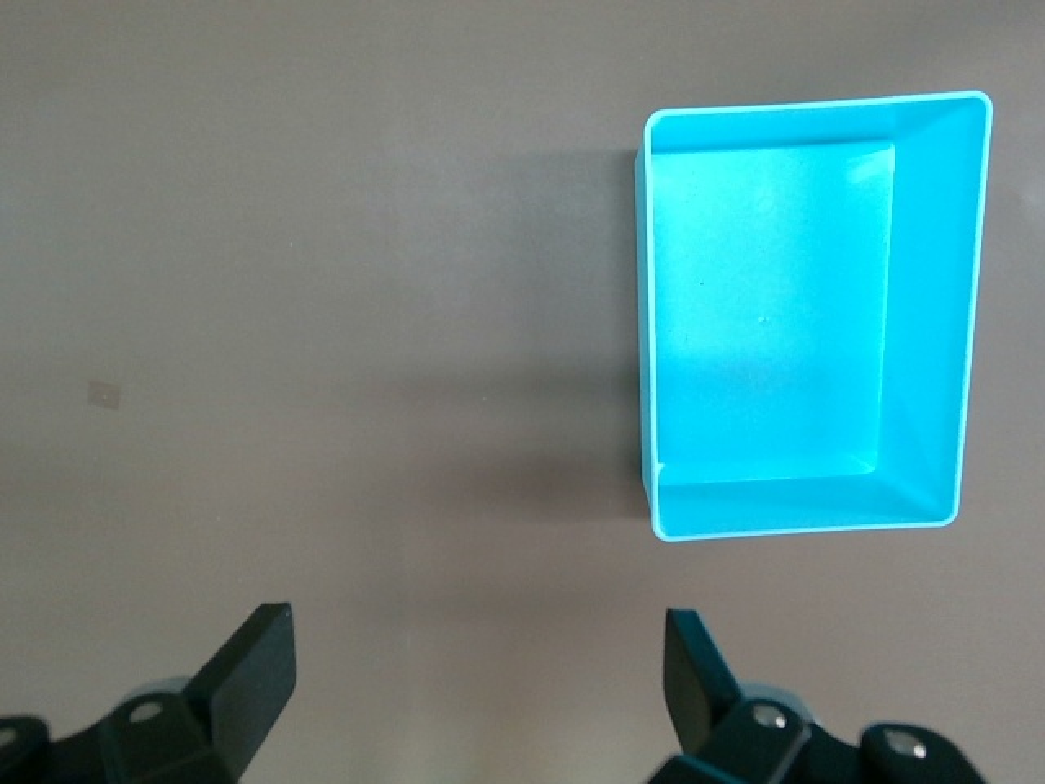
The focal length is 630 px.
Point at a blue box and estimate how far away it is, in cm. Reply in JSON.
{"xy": [810, 232], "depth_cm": 54.9}
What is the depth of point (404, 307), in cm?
56.3
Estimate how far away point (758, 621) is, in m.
0.622
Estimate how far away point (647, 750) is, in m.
0.652
